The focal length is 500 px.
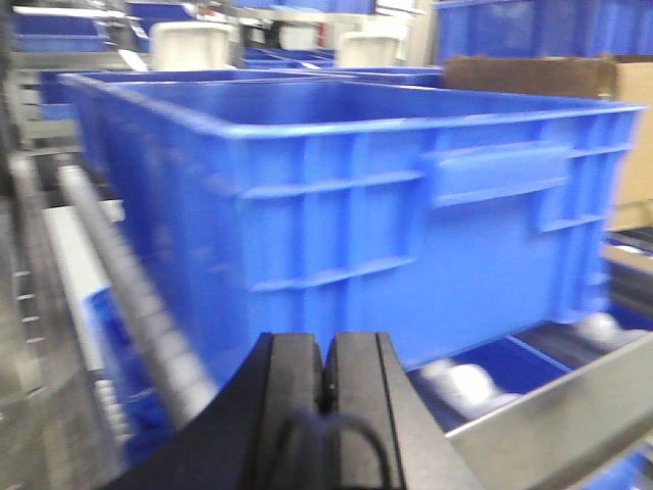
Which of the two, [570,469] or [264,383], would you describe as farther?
[570,469]

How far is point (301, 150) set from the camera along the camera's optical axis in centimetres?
23.5

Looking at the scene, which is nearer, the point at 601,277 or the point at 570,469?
the point at 570,469

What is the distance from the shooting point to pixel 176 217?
0.323 m

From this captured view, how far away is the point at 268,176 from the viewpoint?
23.2 cm

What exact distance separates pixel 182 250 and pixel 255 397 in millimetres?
250

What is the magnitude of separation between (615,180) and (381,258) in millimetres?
205

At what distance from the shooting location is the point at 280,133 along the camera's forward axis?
8.88 inches

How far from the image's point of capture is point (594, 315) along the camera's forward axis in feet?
1.346

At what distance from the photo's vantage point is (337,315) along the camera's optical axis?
0.895 ft

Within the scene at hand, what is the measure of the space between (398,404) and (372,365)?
0.012 meters

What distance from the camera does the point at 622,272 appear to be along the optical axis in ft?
1.515

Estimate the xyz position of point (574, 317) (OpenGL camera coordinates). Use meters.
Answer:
(0.194, -0.071, -0.379)

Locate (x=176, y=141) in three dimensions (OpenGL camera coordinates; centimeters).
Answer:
(-7.9, 4.6, -28.7)

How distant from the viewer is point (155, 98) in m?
0.585

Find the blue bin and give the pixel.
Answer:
(357, 204)

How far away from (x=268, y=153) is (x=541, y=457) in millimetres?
231
